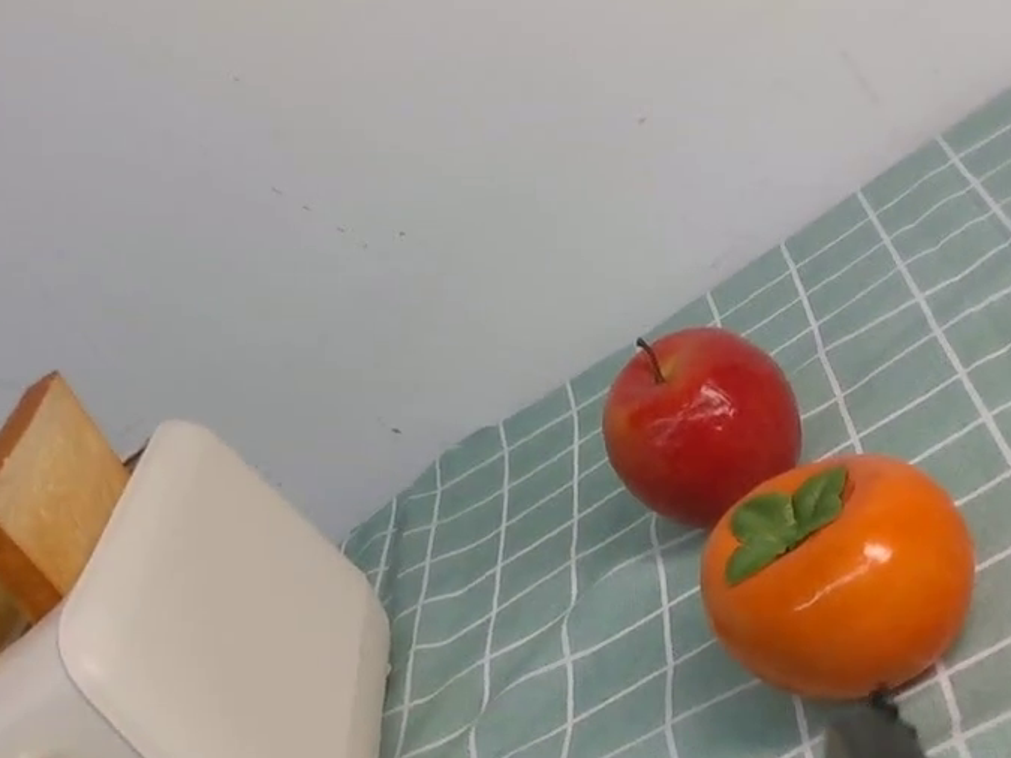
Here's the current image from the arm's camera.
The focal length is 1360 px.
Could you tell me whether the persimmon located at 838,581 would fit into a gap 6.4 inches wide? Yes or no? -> Yes.
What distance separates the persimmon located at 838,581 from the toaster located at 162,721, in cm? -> Approx. 23.2 centimeters.
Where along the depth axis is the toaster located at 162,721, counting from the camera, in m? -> Approx. 0.468 meters.
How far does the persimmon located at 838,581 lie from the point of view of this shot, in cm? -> Approx. 39.7 centimeters.
